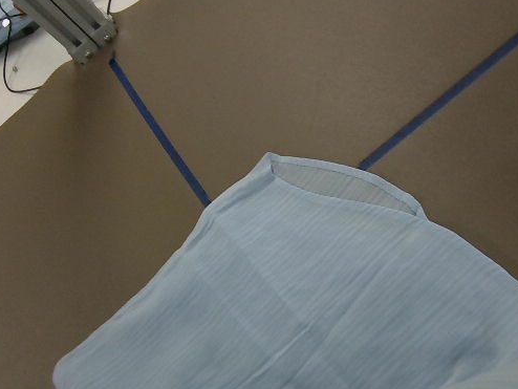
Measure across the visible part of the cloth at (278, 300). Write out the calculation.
Actual size ≈ 41.2 cm
Endpoints: (54, 382), (458, 236)
Apparent size = √((458 - 54)² + (382 - 236)²) = 430 px
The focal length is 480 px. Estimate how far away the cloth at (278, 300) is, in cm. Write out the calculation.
Distance = focal length × actual size / apparent size = 480 × 41.2 / 430 = 46.0 cm
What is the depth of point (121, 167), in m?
0.556
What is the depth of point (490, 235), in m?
0.388
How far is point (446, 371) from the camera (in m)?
0.366
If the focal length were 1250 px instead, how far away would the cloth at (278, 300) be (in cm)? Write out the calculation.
Distance = focal length × actual size / apparent size = 1250 × 41.2 / 430 = 119.8 cm
